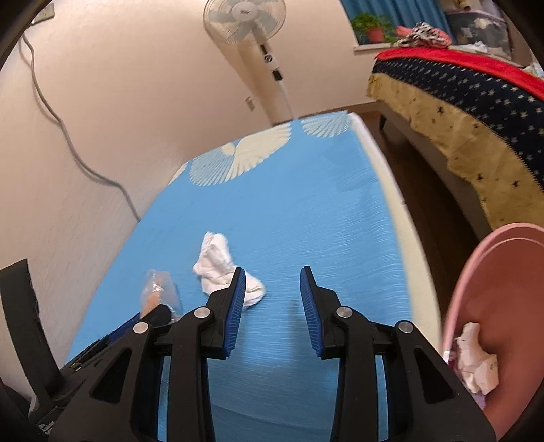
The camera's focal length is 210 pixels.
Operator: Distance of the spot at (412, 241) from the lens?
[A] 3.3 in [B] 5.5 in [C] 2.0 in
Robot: [B]
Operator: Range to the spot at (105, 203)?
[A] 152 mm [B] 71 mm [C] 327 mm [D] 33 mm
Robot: [C]
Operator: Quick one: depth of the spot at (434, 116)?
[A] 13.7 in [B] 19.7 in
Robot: [A]
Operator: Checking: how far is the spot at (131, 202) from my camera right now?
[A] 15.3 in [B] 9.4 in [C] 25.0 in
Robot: [A]
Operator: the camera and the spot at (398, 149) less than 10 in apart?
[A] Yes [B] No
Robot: [B]
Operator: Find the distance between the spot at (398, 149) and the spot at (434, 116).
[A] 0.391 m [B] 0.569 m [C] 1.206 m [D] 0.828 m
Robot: [B]
